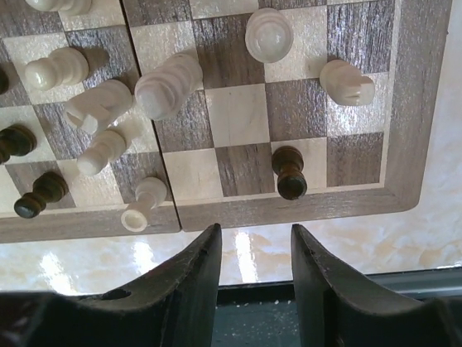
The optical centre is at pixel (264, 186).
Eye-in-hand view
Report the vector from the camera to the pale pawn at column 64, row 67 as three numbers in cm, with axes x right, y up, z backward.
(-8.6, 5.1, -13.8)
